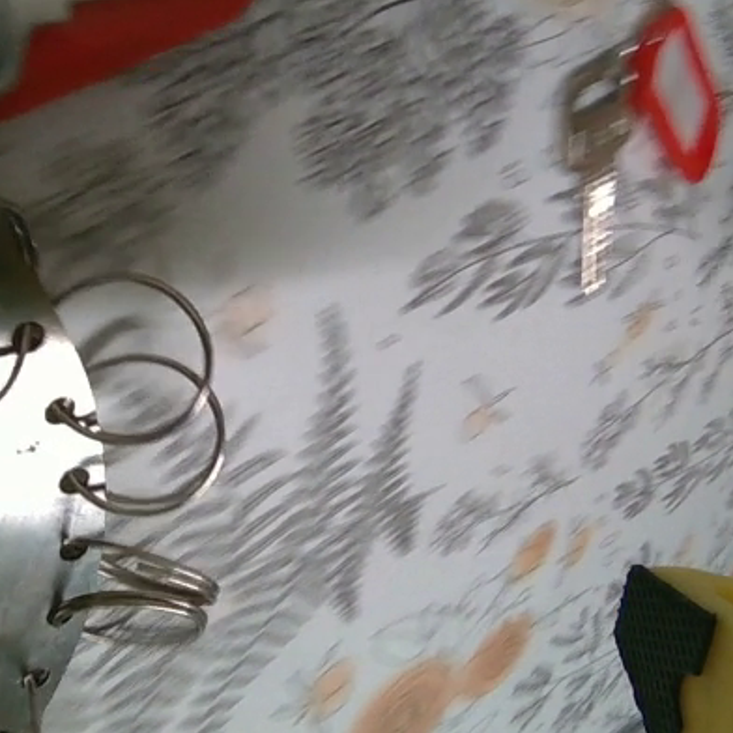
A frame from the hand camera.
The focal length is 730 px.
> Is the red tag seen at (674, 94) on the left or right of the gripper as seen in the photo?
To bring the tool in line with the red tag seen at (674, 94), nudge it right.
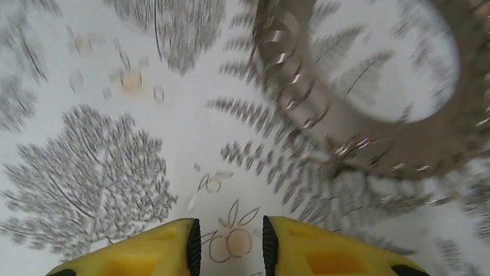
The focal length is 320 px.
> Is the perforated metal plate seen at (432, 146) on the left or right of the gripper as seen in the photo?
To bring the tool in line with the perforated metal plate seen at (432, 146), nudge it right.
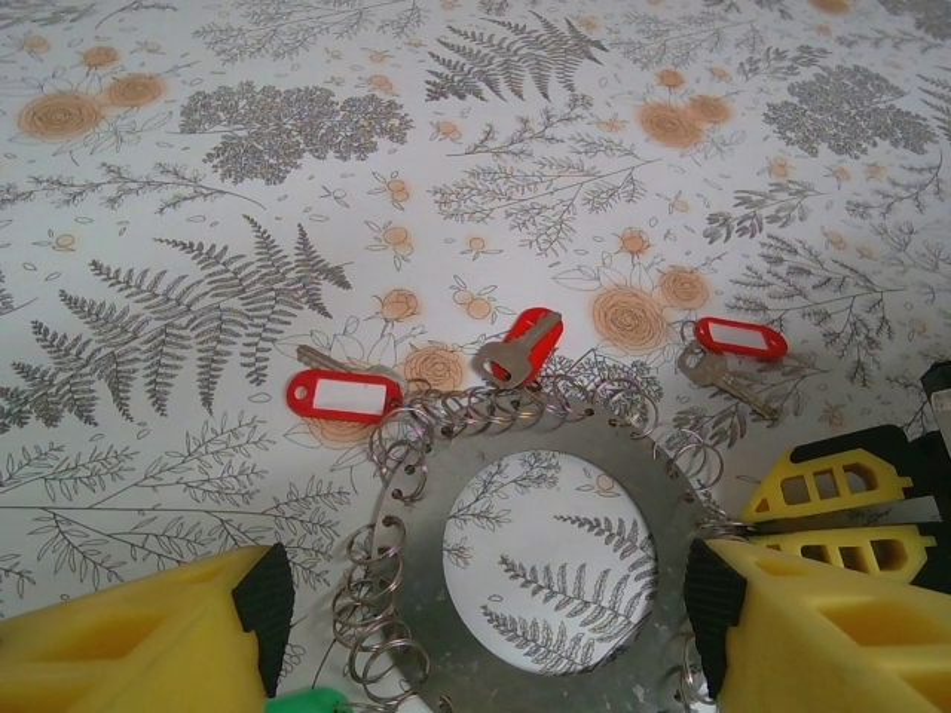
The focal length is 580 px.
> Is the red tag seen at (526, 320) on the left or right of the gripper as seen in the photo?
To bring the tool in line with the red tag seen at (526, 320), nudge it right.
